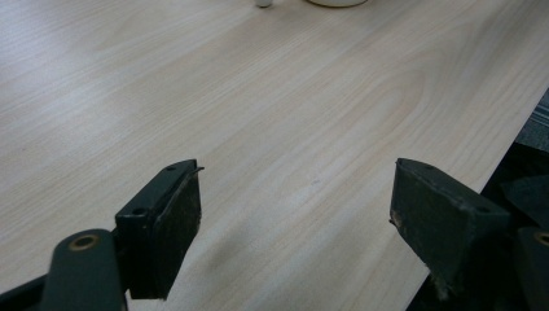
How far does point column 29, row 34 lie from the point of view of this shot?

roughly 21.5 centimeters

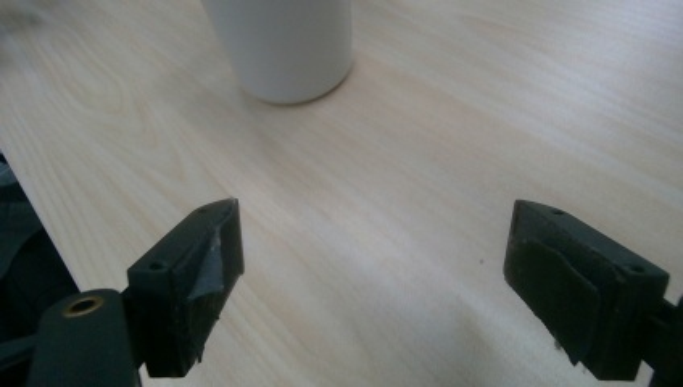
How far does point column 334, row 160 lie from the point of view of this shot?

roughly 17.1 centimeters

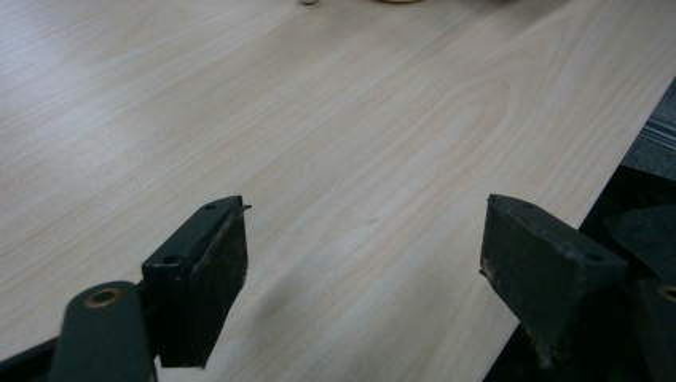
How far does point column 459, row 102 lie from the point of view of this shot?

roughly 17.0 centimeters

